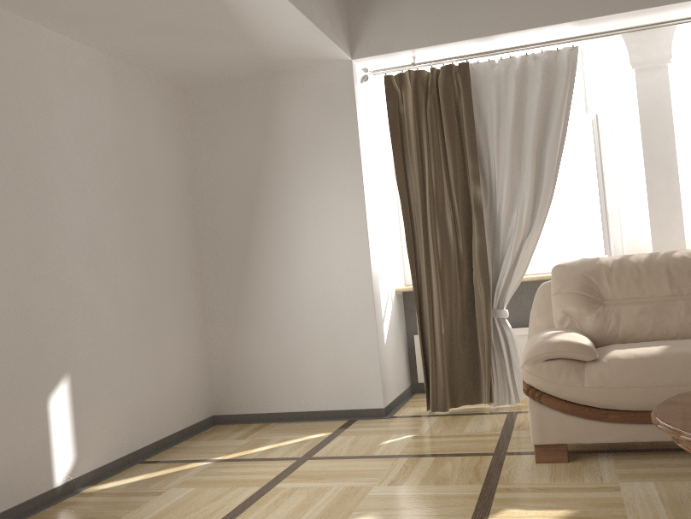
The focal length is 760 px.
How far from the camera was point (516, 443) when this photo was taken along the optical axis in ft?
12.6

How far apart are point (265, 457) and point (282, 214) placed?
167cm

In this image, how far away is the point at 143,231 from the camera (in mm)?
4524

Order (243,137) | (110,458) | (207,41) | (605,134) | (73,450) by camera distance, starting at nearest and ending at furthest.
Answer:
(73,450) < (110,458) < (207,41) < (243,137) < (605,134)

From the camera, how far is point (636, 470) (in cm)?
316

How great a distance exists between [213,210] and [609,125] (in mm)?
2862

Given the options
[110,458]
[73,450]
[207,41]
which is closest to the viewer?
[73,450]

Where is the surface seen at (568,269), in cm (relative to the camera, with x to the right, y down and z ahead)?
(120, 5, 406)

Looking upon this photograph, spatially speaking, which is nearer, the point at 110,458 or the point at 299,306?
the point at 110,458

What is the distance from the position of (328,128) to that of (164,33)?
127 cm

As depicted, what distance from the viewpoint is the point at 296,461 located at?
153 inches

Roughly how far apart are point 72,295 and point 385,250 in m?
2.24

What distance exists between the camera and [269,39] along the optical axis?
4318mm

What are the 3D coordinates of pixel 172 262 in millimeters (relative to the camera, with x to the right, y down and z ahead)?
(-1099, 22, 4825)

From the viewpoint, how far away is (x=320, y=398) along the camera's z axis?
4.95 m

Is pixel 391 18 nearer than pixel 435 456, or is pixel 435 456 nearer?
pixel 435 456

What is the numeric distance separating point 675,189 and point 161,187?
10.7ft

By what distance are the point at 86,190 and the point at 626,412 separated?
2.88 meters

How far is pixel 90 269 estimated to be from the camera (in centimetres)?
398

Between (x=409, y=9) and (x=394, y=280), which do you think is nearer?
(x=409, y=9)

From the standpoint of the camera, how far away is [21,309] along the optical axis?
11.3 feet

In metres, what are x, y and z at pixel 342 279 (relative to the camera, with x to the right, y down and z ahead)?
(-0.02, 0.13, 4.90)

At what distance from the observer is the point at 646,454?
11.2 feet
